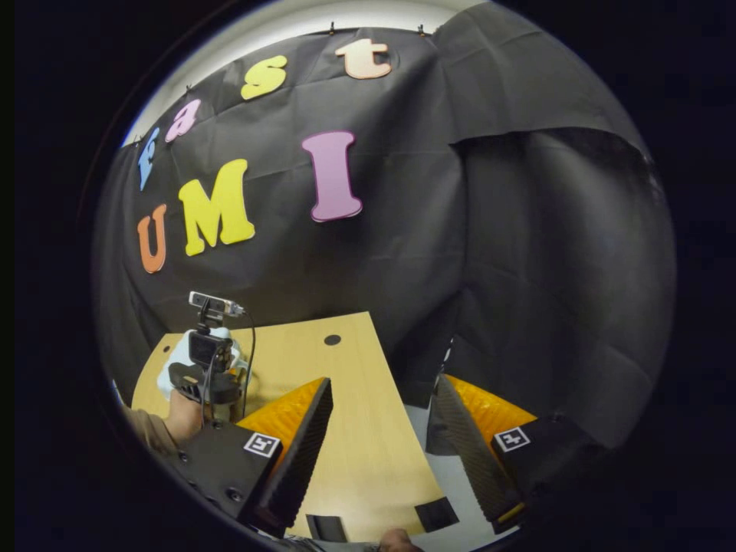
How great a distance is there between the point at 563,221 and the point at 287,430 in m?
0.71

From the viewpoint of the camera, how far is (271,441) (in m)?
0.07

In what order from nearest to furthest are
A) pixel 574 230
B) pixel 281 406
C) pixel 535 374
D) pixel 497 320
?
pixel 281 406 < pixel 574 230 < pixel 535 374 < pixel 497 320

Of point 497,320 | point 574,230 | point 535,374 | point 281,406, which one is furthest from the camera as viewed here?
point 497,320

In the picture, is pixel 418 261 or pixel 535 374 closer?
pixel 535 374

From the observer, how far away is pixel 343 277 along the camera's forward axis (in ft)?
2.80

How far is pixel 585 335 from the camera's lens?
0.44 m

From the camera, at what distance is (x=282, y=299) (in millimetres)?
855

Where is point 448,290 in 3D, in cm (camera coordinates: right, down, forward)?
(30.4, 5.9, 92.0)

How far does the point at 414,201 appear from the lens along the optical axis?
0.81 meters

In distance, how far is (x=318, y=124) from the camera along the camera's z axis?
2.141 feet

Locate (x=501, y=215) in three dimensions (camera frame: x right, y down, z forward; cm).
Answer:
(41.4, -22.4, 69.3)

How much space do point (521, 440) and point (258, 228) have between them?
0.85 m

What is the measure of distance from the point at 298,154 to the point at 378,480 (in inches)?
37.58

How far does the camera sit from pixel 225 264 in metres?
0.79

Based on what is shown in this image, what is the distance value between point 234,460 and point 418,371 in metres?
1.13

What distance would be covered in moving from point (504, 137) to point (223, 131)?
909mm

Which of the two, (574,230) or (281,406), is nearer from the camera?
(281,406)

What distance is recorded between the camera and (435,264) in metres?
0.89

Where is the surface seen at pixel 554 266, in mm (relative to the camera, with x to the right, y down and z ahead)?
(497, -43, 542)

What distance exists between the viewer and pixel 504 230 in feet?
2.27

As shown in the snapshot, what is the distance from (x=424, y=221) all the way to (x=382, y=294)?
1.067 feet

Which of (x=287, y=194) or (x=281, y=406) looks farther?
(x=287, y=194)
